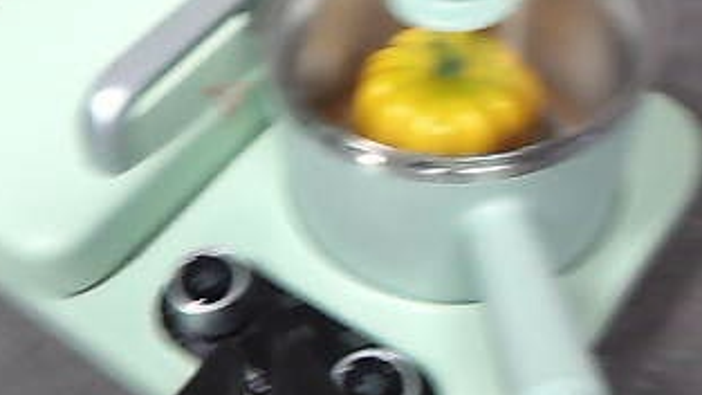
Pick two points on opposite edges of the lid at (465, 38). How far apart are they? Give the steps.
Real span ≈ 15.4 cm
Opposite edges: (268, 38), (660, 38)
Apparent span = 660 - 268 = 392 px
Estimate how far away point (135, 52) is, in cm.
45.3
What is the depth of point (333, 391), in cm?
10.3
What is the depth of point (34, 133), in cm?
47.5
